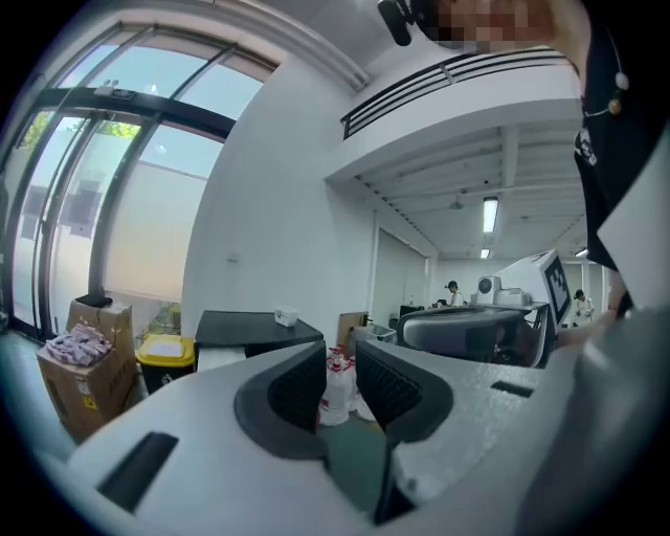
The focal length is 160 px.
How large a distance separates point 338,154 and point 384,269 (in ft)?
6.887

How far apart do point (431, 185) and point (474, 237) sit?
2.328 meters

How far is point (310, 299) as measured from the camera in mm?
1685

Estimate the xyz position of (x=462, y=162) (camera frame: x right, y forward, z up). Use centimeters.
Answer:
(143.3, 133.4, 117.6)

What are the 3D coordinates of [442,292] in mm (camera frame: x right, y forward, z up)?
(3538, 4700, -915)

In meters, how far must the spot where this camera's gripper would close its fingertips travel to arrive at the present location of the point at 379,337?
1.946

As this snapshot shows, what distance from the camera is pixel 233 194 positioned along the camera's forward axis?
3.791 ft

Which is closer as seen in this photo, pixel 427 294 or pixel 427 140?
pixel 427 140

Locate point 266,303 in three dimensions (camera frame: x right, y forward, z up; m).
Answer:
(-0.646, 1.362, -0.347)

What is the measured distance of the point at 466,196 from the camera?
1.874 metres

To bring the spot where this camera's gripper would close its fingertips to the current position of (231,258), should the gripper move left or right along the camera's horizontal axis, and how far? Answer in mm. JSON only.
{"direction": "left", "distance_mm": 875}

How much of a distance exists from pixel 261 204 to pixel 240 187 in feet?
0.789

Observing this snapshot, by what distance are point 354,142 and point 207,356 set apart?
7.350ft

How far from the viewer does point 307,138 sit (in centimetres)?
162.2

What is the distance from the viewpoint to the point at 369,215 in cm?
243.3

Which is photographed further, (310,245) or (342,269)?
(342,269)

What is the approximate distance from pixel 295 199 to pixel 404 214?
7.430 ft

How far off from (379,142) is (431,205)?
5.241 ft

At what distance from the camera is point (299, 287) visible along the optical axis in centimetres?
160.6

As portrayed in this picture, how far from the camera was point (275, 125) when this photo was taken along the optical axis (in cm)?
134.3

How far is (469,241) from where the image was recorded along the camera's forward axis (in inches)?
133.53

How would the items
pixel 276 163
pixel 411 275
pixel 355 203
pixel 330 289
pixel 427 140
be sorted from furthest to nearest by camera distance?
1. pixel 411 275
2. pixel 355 203
3. pixel 330 289
4. pixel 276 163
5. pixel 427 140

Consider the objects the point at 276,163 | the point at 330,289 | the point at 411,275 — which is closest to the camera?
the point at 276,163

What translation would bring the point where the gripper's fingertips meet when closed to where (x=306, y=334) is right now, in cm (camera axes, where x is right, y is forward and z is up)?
(-15.9, 62.6, -28.8)

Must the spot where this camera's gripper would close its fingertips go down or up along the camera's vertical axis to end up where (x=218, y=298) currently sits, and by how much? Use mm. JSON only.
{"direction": "down", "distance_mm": 217}

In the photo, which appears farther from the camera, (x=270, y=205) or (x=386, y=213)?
(x=386, y=213)

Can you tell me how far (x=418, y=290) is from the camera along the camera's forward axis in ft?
14.115
